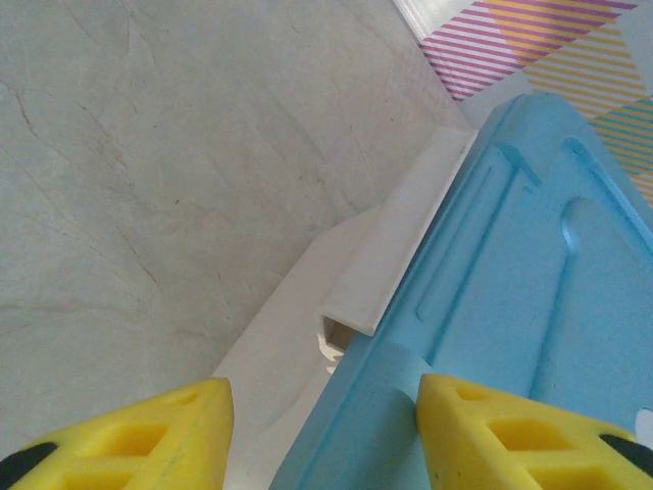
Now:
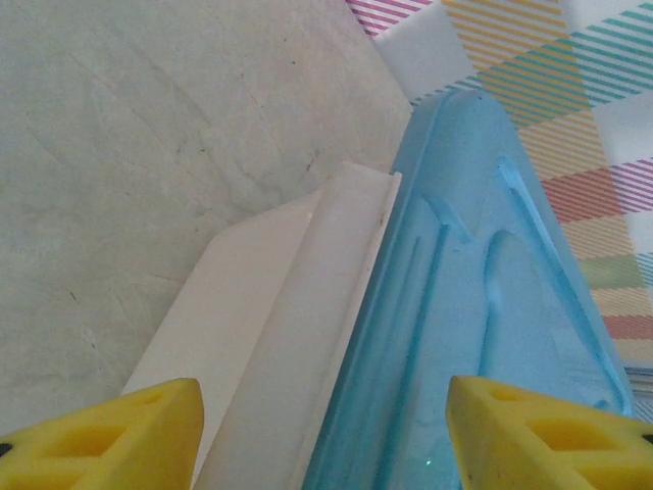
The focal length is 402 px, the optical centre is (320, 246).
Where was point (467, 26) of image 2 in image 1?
[548, 91]
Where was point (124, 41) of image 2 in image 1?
[271, 97]
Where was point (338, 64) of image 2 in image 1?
[428, 123]
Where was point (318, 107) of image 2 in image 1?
[410, 156]
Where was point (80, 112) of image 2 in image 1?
[237, 144]
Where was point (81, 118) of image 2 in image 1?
[238, 149]
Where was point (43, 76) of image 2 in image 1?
[218, 118]
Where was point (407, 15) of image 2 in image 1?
[491, 84]
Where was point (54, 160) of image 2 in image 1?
[218, 176]
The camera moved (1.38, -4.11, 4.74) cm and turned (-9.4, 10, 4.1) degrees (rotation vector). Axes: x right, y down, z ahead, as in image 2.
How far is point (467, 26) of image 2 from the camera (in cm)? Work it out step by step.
In image 1: (548, 91)
Lens distortion: small
With the camera's turn undone = (548, 91) rotated by (9.4, -10, -4.1) degrees = (463, 12)
Parallax in y = 12 - 26 = -14 px
Pixels from centre = 12 - 246 = -234 px
Depth = (focal length · move down - pixels from centre · move ahead) / parallax = (402 · (-4.11) - (-234) · 4.74) / (-14) = (-1652.22 - (-1109.16)) / (-14) = -543.06 / (-14) = 38.8 cm
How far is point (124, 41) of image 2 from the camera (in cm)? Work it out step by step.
In image 1: (271, 97)
Lens distortion: small
With the camera's turn undone = (271, 97) rotated by (9.4, -10, -4.1) degrees = (176, 15)
Parallax in x = 176 - 124 = 52 px
Pixels from centre = 176 - 320 = -144 px
Depth = (focal length · move right - pixels from centre · move ahead) / parallax = (402 · 1.38 - (-144) · 4.74) / 52 = (554.76 - (-682.56)) / 52 = 1237.32 / 52 = 23.8 cm
